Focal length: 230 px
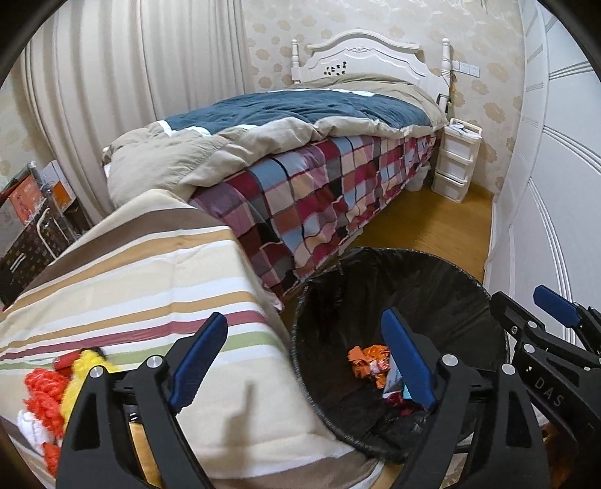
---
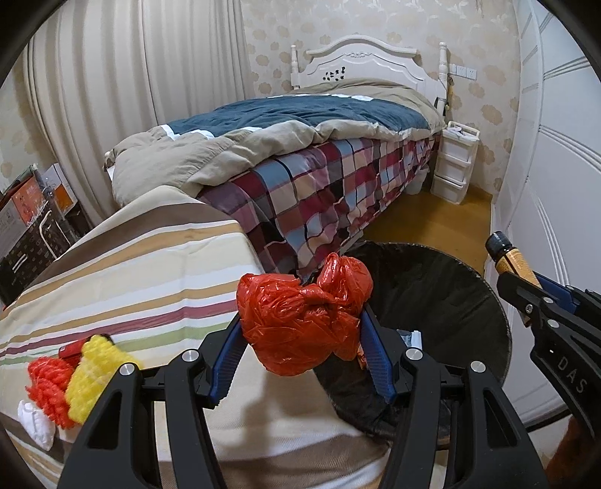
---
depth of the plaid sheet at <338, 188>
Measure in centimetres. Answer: 63.4 cm.
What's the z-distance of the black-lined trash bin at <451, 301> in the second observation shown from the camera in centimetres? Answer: 28.8 cm.
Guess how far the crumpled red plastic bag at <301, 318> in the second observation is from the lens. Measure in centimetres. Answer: 9.4 cm.
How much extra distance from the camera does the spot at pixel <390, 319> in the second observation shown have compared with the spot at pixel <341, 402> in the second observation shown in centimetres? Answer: 15.4 cm.
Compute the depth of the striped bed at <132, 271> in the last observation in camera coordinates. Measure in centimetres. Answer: 20.9 cm.
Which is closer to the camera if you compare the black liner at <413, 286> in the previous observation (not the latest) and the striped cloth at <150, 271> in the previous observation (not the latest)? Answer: The striped cloth.
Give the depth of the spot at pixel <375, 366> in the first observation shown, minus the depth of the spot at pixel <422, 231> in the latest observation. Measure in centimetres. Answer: -94.0 cm.
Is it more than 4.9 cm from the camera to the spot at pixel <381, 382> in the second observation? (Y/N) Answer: Y.
